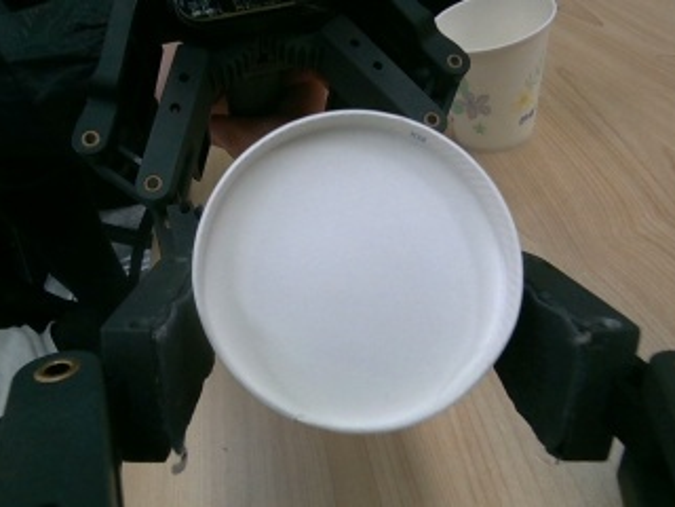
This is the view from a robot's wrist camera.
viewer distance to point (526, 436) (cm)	20.2
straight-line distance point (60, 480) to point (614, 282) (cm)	25.4
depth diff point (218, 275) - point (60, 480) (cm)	2.9
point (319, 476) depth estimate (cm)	21.4
